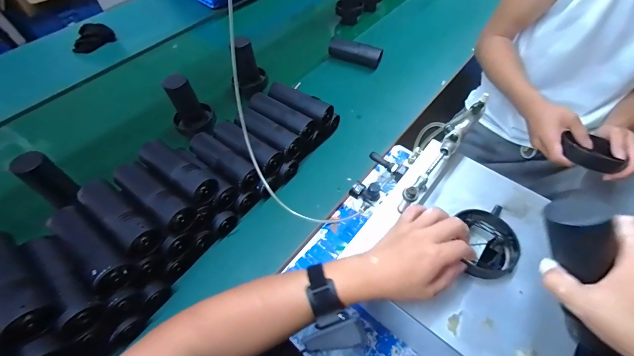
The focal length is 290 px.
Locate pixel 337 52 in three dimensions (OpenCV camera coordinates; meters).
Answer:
(0.066, -0.397, 0.927)

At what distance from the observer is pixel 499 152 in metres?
0.752

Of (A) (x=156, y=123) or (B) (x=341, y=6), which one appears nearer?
(A) (x=156, y=123)

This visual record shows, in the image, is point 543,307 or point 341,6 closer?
point 543,307

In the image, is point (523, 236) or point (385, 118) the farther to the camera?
point (385, 118)

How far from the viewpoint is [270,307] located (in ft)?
1.148

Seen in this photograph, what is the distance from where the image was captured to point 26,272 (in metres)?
0.401

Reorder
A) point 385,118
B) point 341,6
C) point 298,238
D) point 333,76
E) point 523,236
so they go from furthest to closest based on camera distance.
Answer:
point 341,6 → point 333,76 → point 385,118 → point 298,238 → point 523,236

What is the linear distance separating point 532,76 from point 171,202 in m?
0.783

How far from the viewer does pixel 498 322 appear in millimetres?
389

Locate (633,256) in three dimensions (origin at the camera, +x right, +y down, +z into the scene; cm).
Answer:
(29.4, 7.3, 27.2)

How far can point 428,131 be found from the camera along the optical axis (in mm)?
526

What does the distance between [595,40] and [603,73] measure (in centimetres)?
8.0

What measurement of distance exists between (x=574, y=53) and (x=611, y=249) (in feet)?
1.622

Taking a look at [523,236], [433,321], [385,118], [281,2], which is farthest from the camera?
[281,2]

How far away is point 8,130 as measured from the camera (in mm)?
820

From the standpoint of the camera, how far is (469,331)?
38.0 centimetres

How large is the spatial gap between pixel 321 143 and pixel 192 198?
0.348 m

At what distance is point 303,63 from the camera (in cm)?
104.2

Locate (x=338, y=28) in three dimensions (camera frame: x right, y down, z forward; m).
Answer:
(0.082, -0.557, 1.094)

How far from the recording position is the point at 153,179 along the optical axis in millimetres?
522

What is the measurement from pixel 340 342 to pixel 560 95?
0.696m

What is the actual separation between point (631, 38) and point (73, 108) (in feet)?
4.515
